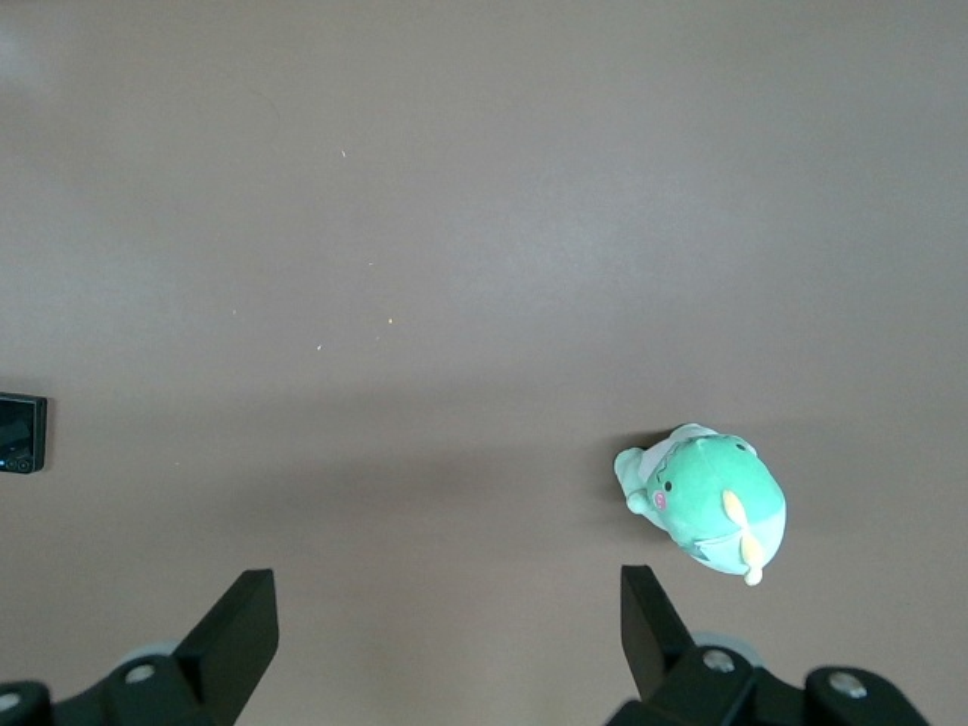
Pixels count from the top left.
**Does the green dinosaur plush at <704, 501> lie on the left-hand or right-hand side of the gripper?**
right

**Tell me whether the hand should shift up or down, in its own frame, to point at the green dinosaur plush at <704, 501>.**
down

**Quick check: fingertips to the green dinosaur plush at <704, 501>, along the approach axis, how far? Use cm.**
28.0

